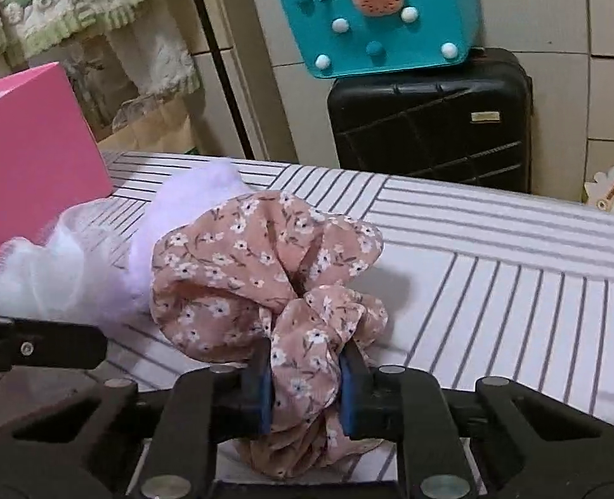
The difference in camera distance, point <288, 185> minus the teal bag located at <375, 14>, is -39.2 centimeters.
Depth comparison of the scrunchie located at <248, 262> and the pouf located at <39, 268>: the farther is the pouf.
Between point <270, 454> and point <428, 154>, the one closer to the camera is point <270, 454>.
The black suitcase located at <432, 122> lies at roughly 75.2 centimeters from the camera.
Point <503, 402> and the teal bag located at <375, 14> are 72.6 centimeters apart.
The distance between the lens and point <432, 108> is 73.6 centimeters.
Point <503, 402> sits 7.9 centimeters from the camera.
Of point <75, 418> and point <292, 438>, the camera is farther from point <292, 438>.
